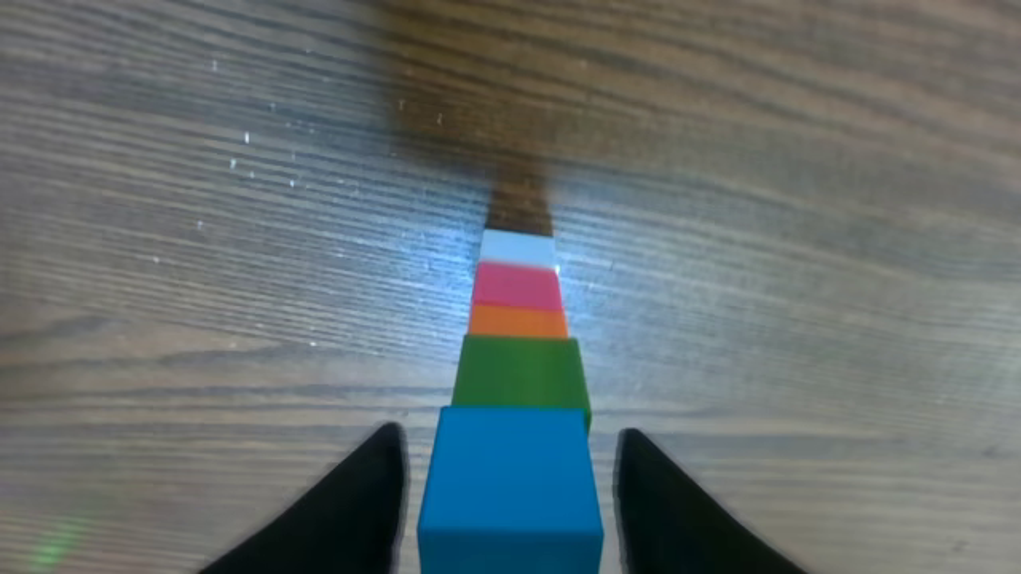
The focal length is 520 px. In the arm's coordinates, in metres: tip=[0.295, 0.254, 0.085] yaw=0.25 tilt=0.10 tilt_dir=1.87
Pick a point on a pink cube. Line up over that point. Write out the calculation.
Pink cube: pixel (517, 286)
Where the gripper would land: (514, 268)
Offset right in the picture ≈ 0.001 m
Offset up in the picture ≈ 0.012 m (as if seen from straight overhead; perspective puts the point's pixel below the landing spot)
Picture right, in the arm's axes = (cos(yaw), sin(yaw)) = (cos(0.25), sin(0.25)) = (0.969, 0.247)
Picture up, in the arm's axes = (-sin(yaw), cos(yaw)) = (-0.247, 0.969)
Move = offset right × picture right + offset up × picture up = 0.001 × (0.969, 0.247) + 0.012 × (-0.247, 0.969) = (-0.002, 0.012) m
Goal = tip + move = (0.295, 0.254) + (-0.002, 0.012) = (0.293, 0.266) m
Length of the move = √((-0.002)² + 0.012²) = 0.012 m
Already lined up (within 0.02 m)? 0.012 < 0.02, so yes
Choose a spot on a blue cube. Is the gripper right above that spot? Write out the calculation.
Blue cube: pixel (511, 488)
Where the gripper would land: (514, 268)
Offset right in the picture ≈ 0.000 m
Offset up in the picture ≈ 0.012 m (as if seen from straight overhead; perspective puts the point's pixel below the landing spot)
Picture right, in the arm's axes = (cos(yaw), sin(yaw)) = (cos(0.25), sin(0.25)) = (0.969, 0.247)
Picture up, in the arm's axes = (-sin(yaw), cos(yaw)) = (-0.247, 0.969)
Move = offset right × picture right + offset up × picture up = 0.000 × (0.969, 0.247) + 0.012 × (-0.247, 0.969) = (-0.003, 0.012) m
Goal = tip + move = (0.295, 0.254) + (-0.003, 0.012) = (0.292, 0.266) m
Length of the move = √((-0.003)² + 0.012²) = 0.012 m
Lined up (within 0.02 m)? 0.012 < 0.02, so yes
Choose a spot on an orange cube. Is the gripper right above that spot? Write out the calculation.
Orange cube: pixel (517, 324)
Where the gripper would land: (514, 268)
Offset right in the picture ≈ 0.001 m
Offset up in the picture ≈ 0.012 m (as if seen from straight overhead; perspective puts the point's pixel below the landing spot)
Picture right, in the arm's axes = (cos(yaw), sin(yaw)) = (cos(0.25), sin(0.25)) = (0.969, 0.247)
Picture up, in the arm's axes = (-sin(yaw), cos(yaw)) = (-0.247, 0.969)
Move = offset right × picture right + offset up × picture up = 0.001 × (0.969, 0.247) + 0.012 × (-0.247, 0.969) = (-0.002, 0.012) m
Goal = tip + move = (0.295, 0.254) + (-0.002, 0.012) = (0.293, 0.266) m
Length of the move = √((-0.002)² + 0.012²) = 0.012 m
Lined up (within 0.02 m)? 0.012 < 0.02, so yes
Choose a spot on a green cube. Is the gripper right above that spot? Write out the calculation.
Green cube: pixel (522, 375)
Where the gripper would land: (514, 268)
Offset right in the picture ≈ 0.002 m
Offset up in the picture ≈ 0.011 m (as if seen from straight overhead; perspective puts the point's pixel below the landing spot)
Picture right, in the arm's axes = (cos(yaw), sin(yaw)) = (cos(0.25), sin(0.25)) = (0.969, 0.247)
Picture up, in the arm's axes = (-sin(yaw), cos(yaw)) = (-0.247, 0.969)
Move = offset right × picture right + offset up × picture up = 0.002 × (0.969, 0.247) + 0.011 × (-0.247, 0.969) = (-0.001, 0.011) m
Goal = tip + move = (0.295, 0.254) + (-0.001, 0.011) = (0.294, 0.265) m
Length of the move = √((-0.001)² + 0.011²) = 0.011 m
Lined up (within 0.02 m)? 0.011 < 0.02, so yes
